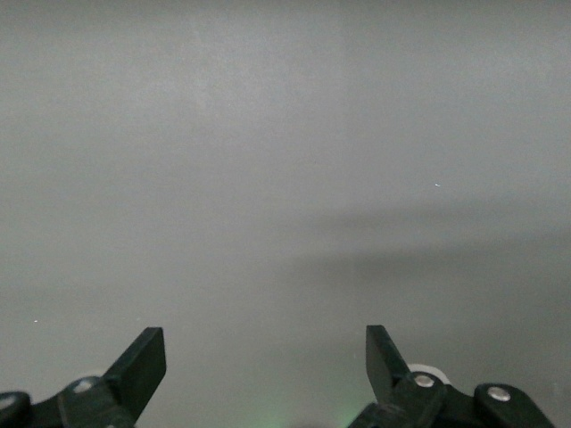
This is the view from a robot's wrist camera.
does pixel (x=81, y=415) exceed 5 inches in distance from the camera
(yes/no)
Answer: no
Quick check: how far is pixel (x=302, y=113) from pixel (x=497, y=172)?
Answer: 12.2 inches
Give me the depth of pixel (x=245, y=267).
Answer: 22.5 inches
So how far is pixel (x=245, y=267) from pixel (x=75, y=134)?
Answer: 13.3 inches
